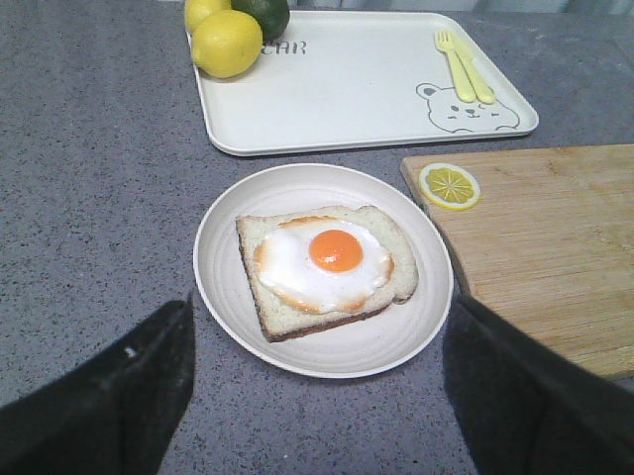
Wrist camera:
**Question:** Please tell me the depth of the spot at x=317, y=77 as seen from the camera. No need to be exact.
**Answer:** Around 0.58 meters.

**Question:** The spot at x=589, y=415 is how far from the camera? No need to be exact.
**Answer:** 0.07 meters.

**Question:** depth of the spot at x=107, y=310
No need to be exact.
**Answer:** Looks like 0.34 meters.

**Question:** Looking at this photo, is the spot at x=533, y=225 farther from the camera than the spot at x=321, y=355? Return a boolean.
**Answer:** true

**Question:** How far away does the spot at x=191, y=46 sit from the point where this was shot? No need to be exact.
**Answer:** Roughly 0.53 meters from the viewpoint.

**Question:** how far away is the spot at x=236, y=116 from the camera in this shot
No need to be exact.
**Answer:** It's roughly 0.50 meters from the lens.

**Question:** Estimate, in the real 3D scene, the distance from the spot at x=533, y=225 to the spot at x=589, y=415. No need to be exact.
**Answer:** That's roughly 0.42 meters.

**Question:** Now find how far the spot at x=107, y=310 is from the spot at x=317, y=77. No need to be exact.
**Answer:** They're about 0.36 meters apart.

